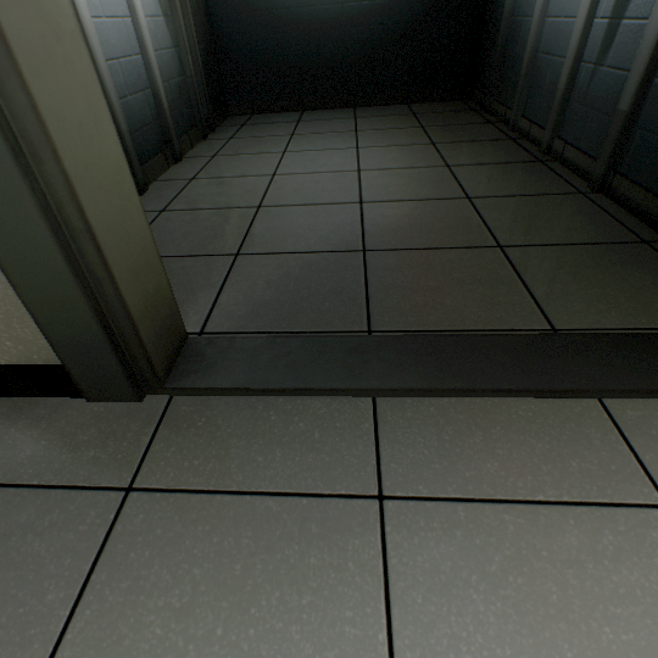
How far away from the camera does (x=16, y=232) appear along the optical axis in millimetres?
672

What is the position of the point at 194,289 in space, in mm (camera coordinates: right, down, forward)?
(-475, -137, 1352)

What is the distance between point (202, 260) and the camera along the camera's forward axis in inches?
60.0

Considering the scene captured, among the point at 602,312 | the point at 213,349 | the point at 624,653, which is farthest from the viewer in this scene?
the point at 602,312

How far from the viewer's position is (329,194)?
202cm

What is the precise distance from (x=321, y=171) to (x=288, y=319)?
147cm

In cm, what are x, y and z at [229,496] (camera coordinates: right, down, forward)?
(-19, 33, 74)

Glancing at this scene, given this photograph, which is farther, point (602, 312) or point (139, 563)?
point (602, 312)

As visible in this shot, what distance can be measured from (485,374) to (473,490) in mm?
295

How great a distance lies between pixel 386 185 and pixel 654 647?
1942 millimetres

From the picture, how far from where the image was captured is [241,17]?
3.47m

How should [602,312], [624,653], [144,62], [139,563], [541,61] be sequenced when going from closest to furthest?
[624,653] → [139,563] → [602,312] → [144,62] → [541,61]

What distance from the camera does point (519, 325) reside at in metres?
1.12

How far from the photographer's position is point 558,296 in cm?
122

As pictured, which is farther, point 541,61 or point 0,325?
point 541,61

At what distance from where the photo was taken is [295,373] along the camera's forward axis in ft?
3.16

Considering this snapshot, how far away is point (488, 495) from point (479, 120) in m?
3.20

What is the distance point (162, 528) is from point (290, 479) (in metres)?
0.25

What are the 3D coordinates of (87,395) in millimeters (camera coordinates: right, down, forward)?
(-602, 166, 937)

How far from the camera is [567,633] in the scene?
56 centimetres

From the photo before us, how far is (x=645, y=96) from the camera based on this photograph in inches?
63.2

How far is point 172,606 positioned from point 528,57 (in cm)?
323
